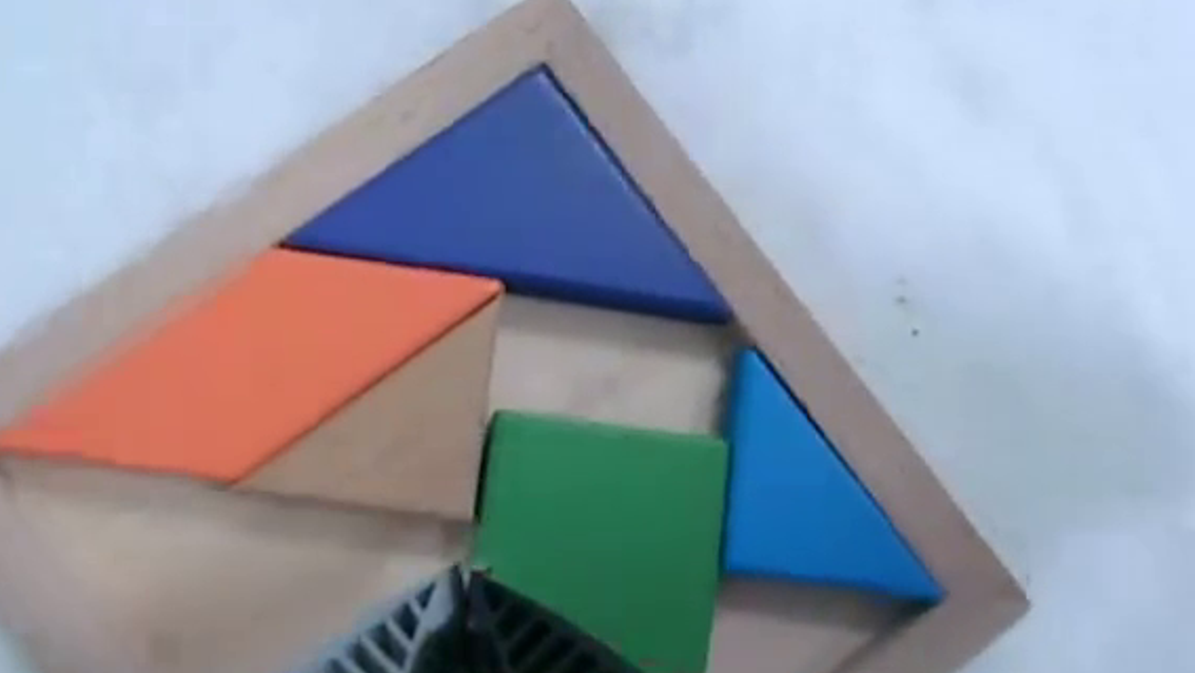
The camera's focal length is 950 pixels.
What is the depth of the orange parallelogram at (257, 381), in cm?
13.6
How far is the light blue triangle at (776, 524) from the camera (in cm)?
14.4
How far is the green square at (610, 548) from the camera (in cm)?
13.7
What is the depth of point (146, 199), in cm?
14.6
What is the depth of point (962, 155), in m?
0.16
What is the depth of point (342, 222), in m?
0.14
